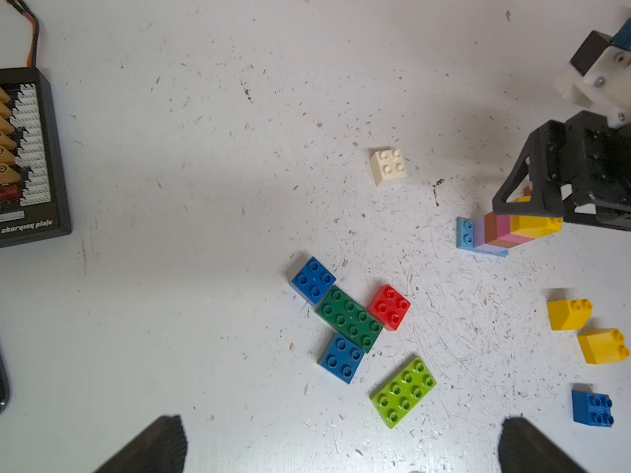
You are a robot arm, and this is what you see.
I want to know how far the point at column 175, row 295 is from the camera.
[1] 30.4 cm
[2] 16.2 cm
1
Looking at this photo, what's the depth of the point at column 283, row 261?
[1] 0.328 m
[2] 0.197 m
1
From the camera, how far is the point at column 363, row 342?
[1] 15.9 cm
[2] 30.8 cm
2
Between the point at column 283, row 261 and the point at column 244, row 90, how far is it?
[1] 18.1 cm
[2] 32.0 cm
1
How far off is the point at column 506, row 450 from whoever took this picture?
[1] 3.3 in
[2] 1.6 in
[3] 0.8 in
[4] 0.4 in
1
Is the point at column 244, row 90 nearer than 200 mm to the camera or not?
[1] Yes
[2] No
2
